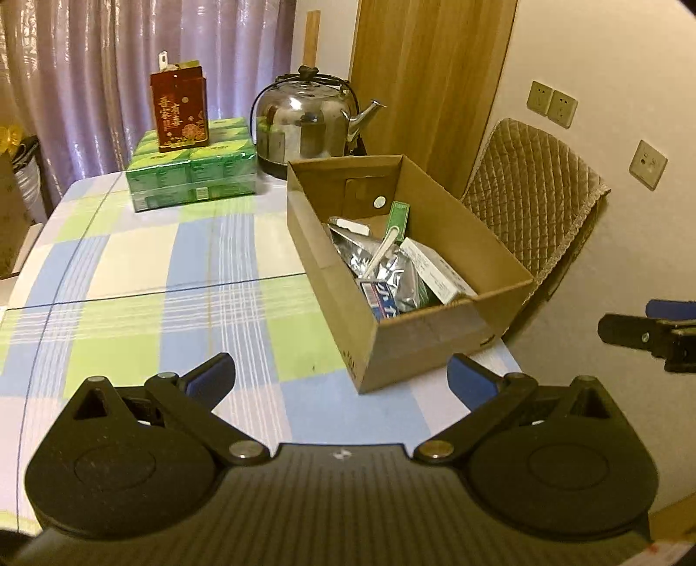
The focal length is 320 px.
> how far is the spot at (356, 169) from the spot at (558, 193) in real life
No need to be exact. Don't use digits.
fifty-four centimetres
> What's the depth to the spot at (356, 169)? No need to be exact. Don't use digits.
fifty-three centimetres
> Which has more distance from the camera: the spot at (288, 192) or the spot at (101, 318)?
the spot at (288, 192)
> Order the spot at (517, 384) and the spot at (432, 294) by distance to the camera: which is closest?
the spot at (517, 384)
